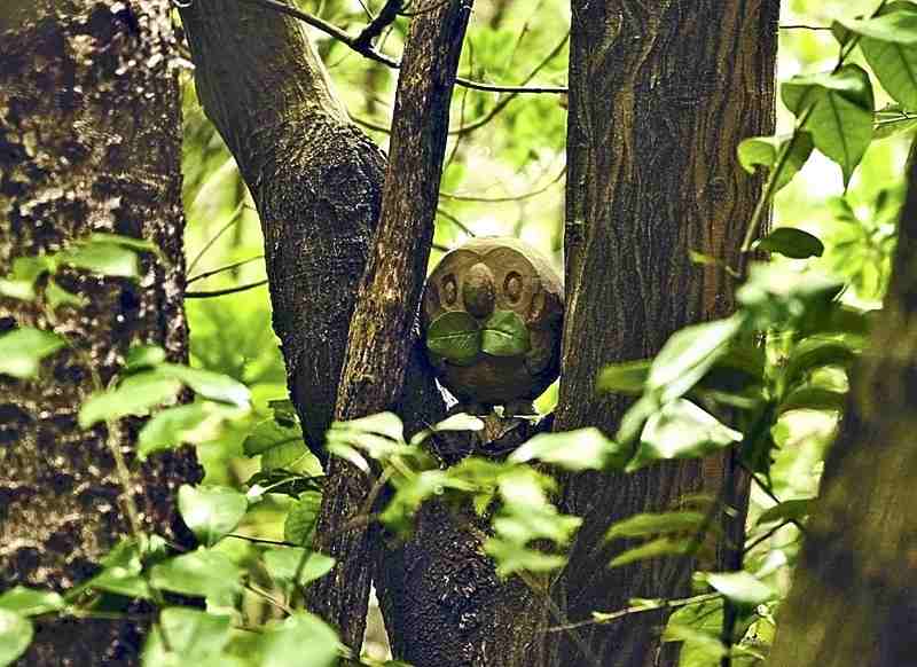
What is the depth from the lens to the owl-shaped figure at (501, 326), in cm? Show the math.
Opposite edges: (489, 238), (489, 412)
Real span across the line of sight ≈ 19.3 cm
Span in pixels = 412 − 238 = 174 px
Focal length ≈ 5780 px
Depth = focal length × real span ÷ span in pixels = 5780 × 19.3 ÷ 174 = 641.1 cm
